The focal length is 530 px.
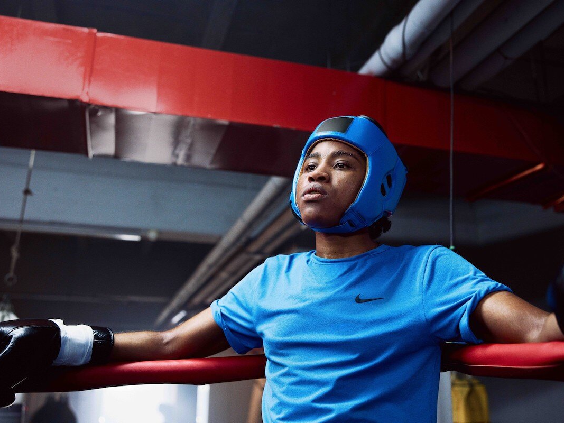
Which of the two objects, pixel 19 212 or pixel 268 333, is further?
pixel 19 212

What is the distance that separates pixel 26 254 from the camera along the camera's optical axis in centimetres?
825

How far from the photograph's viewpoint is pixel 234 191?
5.80 metres

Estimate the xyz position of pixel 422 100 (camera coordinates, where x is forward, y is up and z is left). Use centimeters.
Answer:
(294, 63, -79)

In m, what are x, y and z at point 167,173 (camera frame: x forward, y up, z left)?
(5.60, 0.40, 1.21)

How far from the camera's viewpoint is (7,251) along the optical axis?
801cm

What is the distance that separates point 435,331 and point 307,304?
0.27 metres

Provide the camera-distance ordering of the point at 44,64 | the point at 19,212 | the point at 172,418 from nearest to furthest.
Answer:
the point at 172,418 < the point at 44,64 < the point at 19,212

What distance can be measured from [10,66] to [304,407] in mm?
2107

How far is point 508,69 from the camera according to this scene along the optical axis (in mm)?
3988

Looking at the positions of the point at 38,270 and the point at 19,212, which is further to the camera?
the point at 38,270

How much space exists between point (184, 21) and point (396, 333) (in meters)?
3.53

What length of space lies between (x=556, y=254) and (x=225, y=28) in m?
3.82

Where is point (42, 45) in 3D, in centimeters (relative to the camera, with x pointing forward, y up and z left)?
(243, 76, 109)

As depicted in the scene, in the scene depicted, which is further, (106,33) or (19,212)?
(19,212)

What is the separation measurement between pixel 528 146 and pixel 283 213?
76.3 inches

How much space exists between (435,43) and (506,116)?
77 centimetres

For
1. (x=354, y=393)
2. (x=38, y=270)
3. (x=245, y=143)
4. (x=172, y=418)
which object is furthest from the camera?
(x=38, y=270)

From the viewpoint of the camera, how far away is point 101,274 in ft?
29.1

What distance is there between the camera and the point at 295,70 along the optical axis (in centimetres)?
274

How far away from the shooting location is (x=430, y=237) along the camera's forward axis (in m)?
5.75

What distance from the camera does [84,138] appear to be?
2.81 metres

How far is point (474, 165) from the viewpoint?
3081 millimetres
